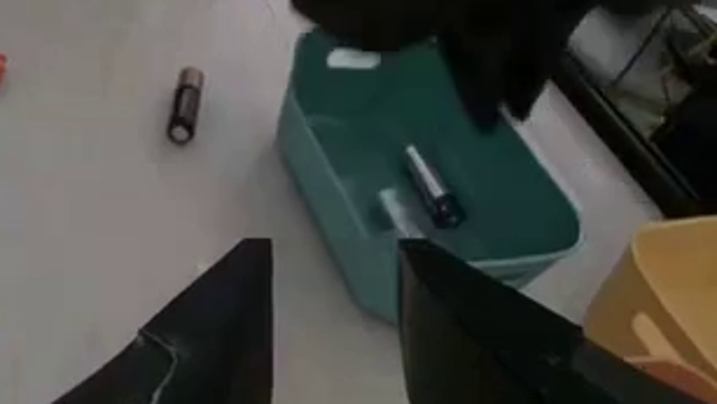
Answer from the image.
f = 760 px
Prompt: Estimate the camera's range to point (391, 265). Tell me briefly.
Response: 32.2 centimeters from the camera.

Prompt: Between point (491, 381) and point (391, 265), what's the distance? Answer in a sentence.
Response: My estimate is 24.7 centimeters.

Prompt: How far does the camera sit from point (188, 314)? Answer in a sentence.
Response: It's about 7.9 centimeters away.

Prompt: Compute the depth of point (122, 295) in camera coordinates. Answer in a sentence.
Response: It's about 30.1 centimeters away.

Prompt: Farther one, point (115, 374) or point (330, 5)? Tell me briefly.
Response: Point (330, 5).

Prompt: Depth to point (370, 276), please. Answer in a sentence.
Response: The camera is 33.1 centimeters from point (370, 276).

Prompt: From the camera, how far is point (491, 381)? Tell me briefly.
Response: 7.5 centimeters, roughly.

